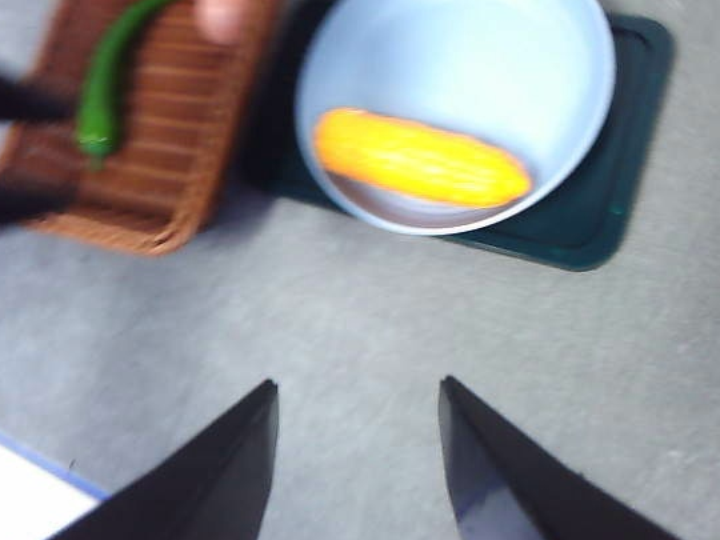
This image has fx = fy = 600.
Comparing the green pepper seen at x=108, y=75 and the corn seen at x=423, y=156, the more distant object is the green pepper.
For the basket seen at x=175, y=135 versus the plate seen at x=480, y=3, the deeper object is the basket.
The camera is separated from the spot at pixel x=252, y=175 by 43.9 cm.
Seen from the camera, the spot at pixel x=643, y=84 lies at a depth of 36.0 cm.
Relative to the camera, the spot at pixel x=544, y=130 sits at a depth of 37.1 cm.
